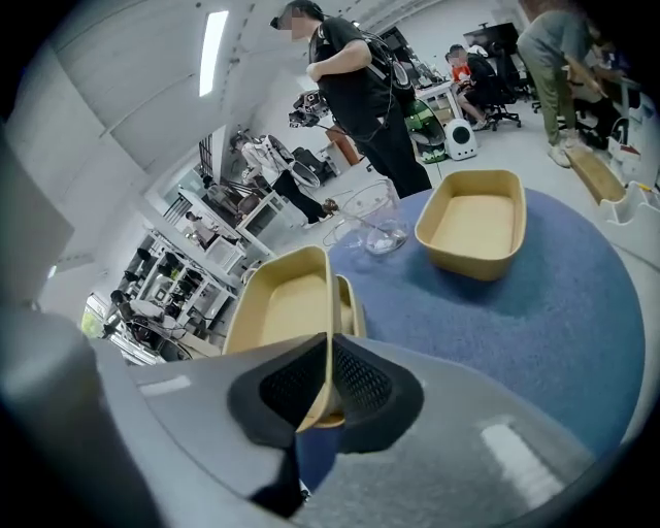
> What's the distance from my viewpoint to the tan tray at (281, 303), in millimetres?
About 161 millimetres from the camera.
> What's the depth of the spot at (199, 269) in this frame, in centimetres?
Approximately 229.4 centimetres.
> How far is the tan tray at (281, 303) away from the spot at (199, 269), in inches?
Straight line: 122.8 inches.
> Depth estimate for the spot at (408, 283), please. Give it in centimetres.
I'd estimate 18.8 centimetres.
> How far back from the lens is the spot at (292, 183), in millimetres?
Depth: 1931 millimetres.
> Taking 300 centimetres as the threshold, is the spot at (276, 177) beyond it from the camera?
no
